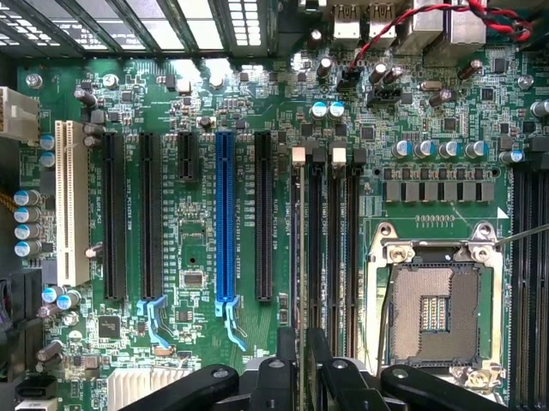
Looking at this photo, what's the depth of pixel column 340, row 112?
about 17.8 centimeters

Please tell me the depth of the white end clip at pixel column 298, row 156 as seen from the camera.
about 16.8 centimeters

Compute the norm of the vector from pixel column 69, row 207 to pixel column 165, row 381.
about 10.7 centimeters

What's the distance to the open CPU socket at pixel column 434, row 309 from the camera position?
about 18.8 centimeters

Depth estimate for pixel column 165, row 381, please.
about 18.3 centimeters

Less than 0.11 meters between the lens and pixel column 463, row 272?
no

